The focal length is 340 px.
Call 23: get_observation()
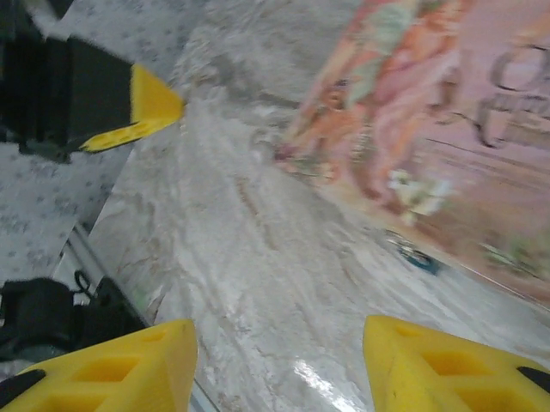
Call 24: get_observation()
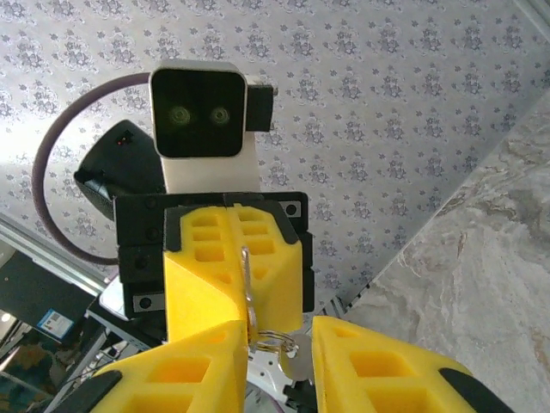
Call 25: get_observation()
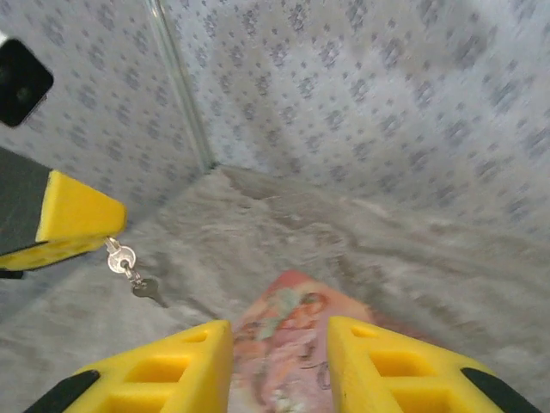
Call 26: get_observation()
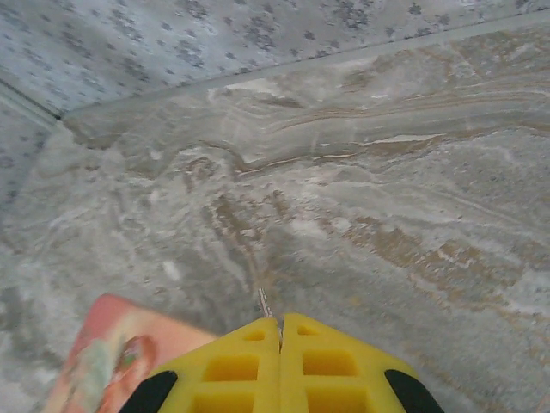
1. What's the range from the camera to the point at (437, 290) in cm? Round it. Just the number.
23
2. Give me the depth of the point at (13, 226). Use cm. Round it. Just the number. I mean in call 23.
61
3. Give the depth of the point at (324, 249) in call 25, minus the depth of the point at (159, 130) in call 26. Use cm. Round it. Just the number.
15
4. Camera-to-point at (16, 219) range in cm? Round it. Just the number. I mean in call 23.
61
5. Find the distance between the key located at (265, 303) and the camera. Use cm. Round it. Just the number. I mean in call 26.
29
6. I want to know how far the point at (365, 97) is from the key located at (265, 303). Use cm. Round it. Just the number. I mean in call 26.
22
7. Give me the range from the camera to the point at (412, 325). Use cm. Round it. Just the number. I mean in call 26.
23
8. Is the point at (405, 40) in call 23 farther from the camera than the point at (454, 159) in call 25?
no
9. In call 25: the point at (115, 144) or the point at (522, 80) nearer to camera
point at (522, 80)
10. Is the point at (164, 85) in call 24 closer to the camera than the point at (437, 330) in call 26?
yes
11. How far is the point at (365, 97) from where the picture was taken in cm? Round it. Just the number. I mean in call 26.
34
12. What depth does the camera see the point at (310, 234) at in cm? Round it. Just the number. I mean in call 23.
33
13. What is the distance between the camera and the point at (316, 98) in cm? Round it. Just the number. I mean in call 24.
69
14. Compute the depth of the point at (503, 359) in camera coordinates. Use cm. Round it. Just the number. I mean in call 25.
42
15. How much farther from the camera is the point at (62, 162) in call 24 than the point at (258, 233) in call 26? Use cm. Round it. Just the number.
37
